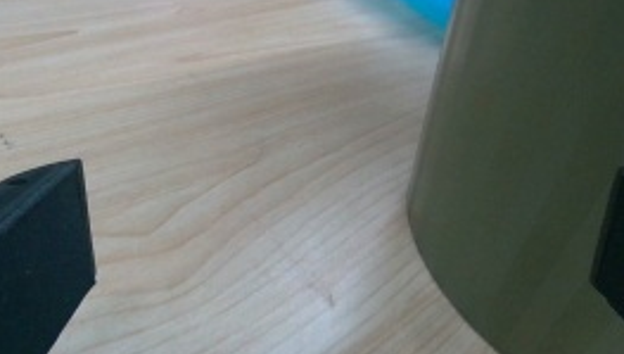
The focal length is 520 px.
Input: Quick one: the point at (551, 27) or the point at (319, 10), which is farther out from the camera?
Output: the point at (319, 10)
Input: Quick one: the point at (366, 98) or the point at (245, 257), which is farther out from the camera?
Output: the point at (366, 98)
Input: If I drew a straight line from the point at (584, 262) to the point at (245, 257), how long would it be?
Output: 102 millimetres
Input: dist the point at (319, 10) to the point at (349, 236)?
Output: 218 millimetres
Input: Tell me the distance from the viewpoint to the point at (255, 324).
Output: 157 millimetres
